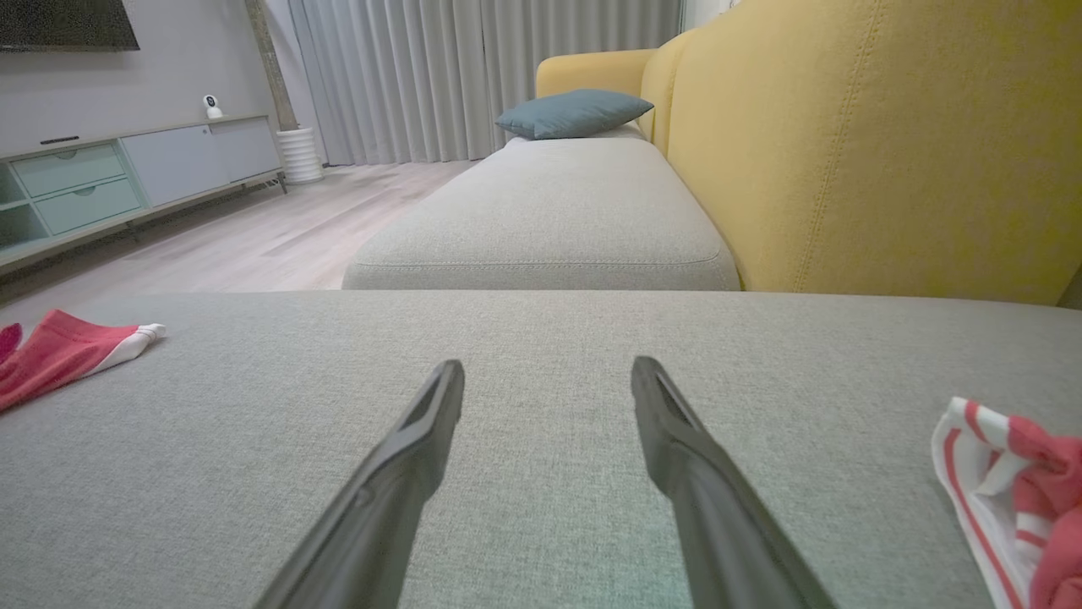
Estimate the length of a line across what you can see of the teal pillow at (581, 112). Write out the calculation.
Actual size ≈ 53.4 cm
Endpoints: (505, 129), (642, 99)
Size in the image = √((642 − 505)² + (129 − 99)²) = 140 px
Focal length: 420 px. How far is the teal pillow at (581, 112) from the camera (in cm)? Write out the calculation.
Distance from the camera = focal length × actual size / size in the image = 420 × 53.4 / 140 = 160.2 cm
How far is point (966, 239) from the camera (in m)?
0.387
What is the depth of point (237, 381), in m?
0.257
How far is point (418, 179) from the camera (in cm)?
291.0
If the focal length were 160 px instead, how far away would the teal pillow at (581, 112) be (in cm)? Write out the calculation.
Distance from the camera = focal length × actual size / size in the image = 160 × 53.4 / 140 = 61.0 cm
